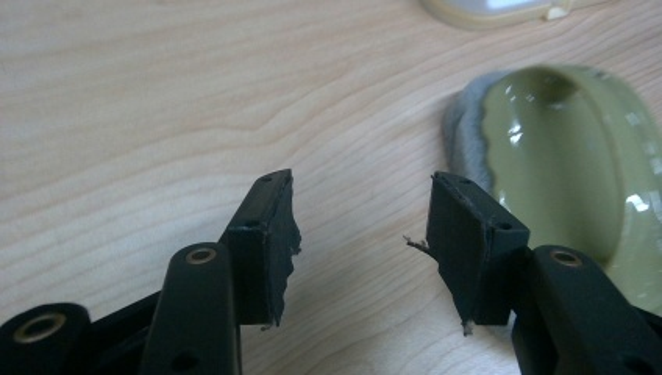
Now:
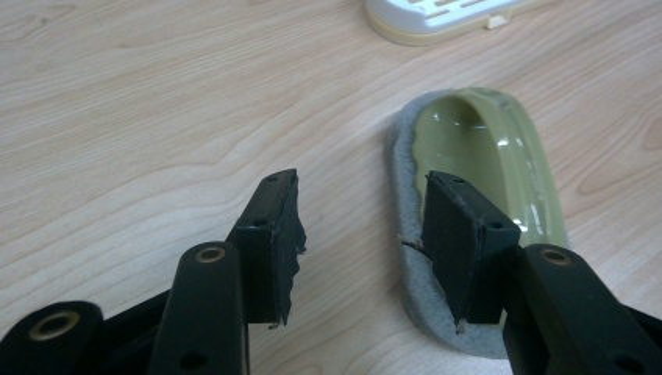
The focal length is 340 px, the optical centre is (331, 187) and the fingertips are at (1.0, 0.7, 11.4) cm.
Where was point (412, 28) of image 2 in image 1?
[472, 8]
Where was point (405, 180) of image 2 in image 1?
[474, 158]
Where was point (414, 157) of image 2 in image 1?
[484, 134]
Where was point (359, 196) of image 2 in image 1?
[416, 175]
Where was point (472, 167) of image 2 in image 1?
[553, 148]
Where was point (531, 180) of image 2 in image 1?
[651, 165]
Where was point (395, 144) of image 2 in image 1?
[461, 121]
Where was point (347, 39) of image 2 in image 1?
[399, 17]
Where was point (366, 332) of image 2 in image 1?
[424, 326]
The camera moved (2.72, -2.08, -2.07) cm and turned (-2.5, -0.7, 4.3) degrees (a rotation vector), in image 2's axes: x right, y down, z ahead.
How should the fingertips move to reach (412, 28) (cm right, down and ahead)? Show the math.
Same point in image 1: (472, 8)
Lens distortion: small
Corrected for the turn = (472, 8) rotated by (2.5, 0.7, -4.3) degrees = (466, -23)
Shift in x = 466 - 412 = 54 px
Pixels from centre = 466 - 331 = 135 px
Depth = (focal length * move right - pixels from centre * move ahead) / shift = (340 * 2.72 - 135 * (-2.07)) / 54 = (924.8 - (-279.45)) / 54 = 1204.25 / 54 = 22.3 cm
Right of the camera: about 5.4 cm
Down from the camera: about -10.5 cm
Offset = (right, down, depth) - fingertips = (5.4, -10.5, 22.3) - (1.0, 0.7, 11.4) = (4.4, -11.2, 10.9) cm
Between the fingers? no
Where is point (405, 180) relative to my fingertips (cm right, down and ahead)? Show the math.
Same point in image 1: (474, 158)
Lens distortion: small
Corrected for the turn = (474, 158) rotated by (2.5, 0.7, -4.3) degrees = (477, 132)
Shift in x = 477 - 405 = 72 px
Pixels from centre = 477 - 331 = 146 px
Depth = (focal length * move right - pixels from centre * move ahead) / shift = (340 * 2.72 - 146 * (-2.07)) / 72 = (924.8 - (-302.22)) / 72 = 1227.02 / 72 = 17.0 cm
Right of the camera = (x - centre x) * depth / focal length = (405 - 331) * 17.0 / 340 = 3.7 cm
Down from the camera = (y - centre y) * depth / focal length = (180 - 187) * 17.0 / 340 = -0.3 cm
Offset = (right, down, depth) - fingertips = (3.7, -0.3, 17.0) - (1.0, 0.7, 11.4) = (2.7, -1.0, 5.6) cm
Between the fingers? no
